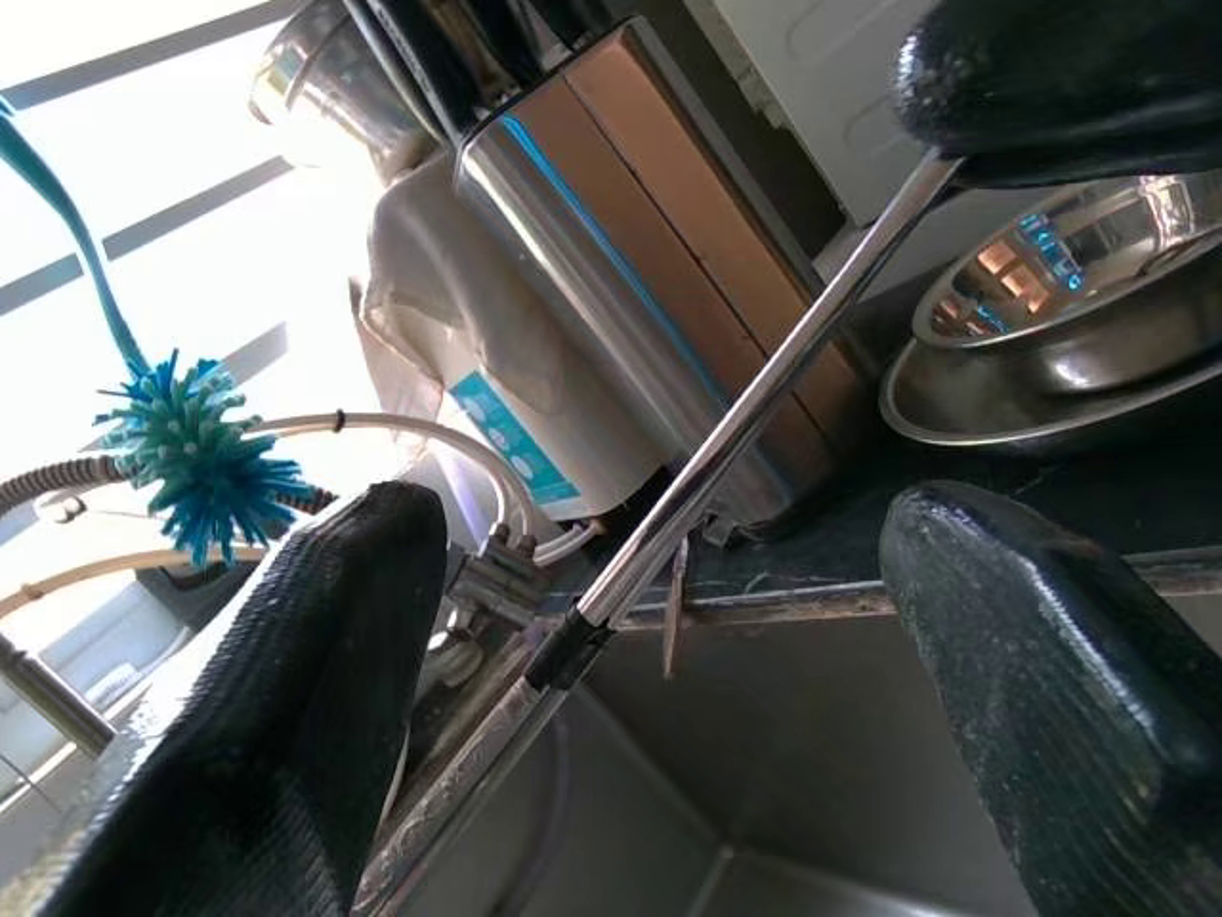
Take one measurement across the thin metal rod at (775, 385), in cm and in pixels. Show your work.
Real size: about 8.4 cm
Opposite edges: (591, 621), (951, 160)
Size in the image = sqrt((951 - 591)^2 + (621 - 160)^2) = 585 px
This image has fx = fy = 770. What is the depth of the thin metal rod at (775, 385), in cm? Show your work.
Distance = focal length * real size / size in the image = 770 * 8.4 / 585 = 11.1 cm
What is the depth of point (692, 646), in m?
0.39
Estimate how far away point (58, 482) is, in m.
0.35
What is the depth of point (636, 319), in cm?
35.2
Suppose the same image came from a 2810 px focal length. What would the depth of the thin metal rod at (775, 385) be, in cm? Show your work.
Distance = focal length * real size / size in the image = 2810 * 8.4 / 585 = 40.3 cm
